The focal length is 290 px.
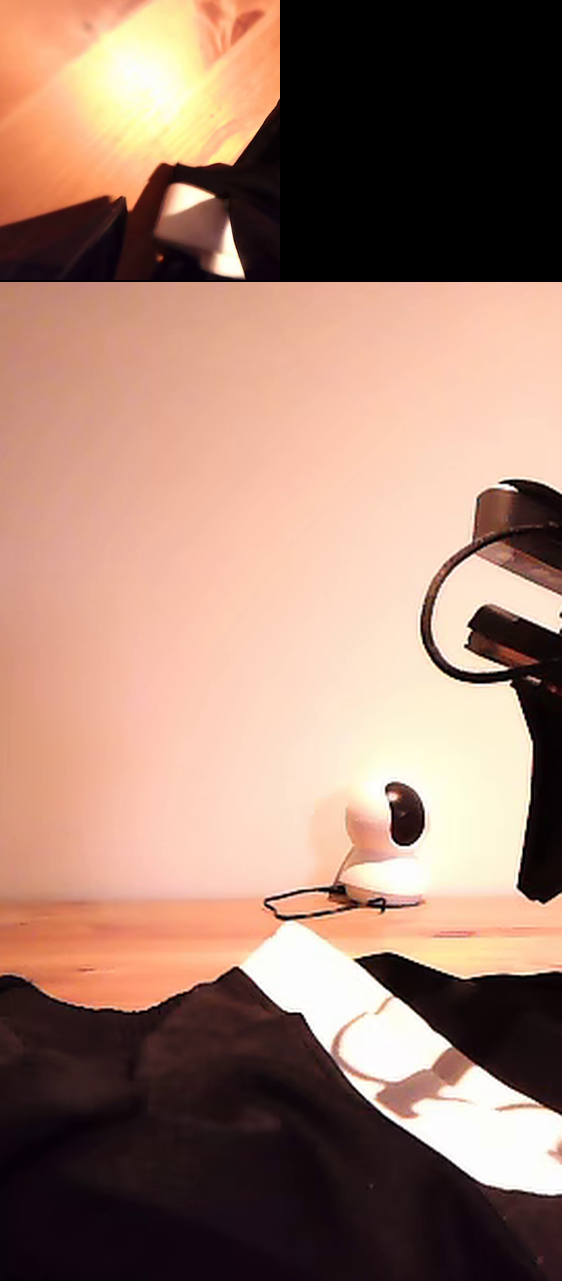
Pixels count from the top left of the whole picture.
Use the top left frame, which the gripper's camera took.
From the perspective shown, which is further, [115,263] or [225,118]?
[225,118]

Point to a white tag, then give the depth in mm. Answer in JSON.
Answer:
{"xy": [197, 229], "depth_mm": 132}

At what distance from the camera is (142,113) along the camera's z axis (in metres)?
0.15

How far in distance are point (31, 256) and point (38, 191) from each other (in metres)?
0.06

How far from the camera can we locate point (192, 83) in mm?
159

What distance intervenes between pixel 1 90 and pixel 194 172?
9.5cm

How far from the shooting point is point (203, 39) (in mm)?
159

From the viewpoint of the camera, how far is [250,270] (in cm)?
10.2

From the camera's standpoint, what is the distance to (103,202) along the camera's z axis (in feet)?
0.48

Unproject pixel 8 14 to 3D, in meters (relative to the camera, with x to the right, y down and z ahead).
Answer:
(-0.056, -0.054, 0.131)

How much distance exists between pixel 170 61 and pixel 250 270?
10.7 cm

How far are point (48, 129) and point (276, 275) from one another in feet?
0.36

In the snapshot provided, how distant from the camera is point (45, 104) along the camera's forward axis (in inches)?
5.38

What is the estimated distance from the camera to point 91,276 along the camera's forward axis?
0.09 meters

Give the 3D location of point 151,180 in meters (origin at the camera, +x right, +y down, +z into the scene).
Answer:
(0.006, 0.022, 0.154)

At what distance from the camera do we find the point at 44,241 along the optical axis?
13.9cm

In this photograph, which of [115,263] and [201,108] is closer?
[115,263]
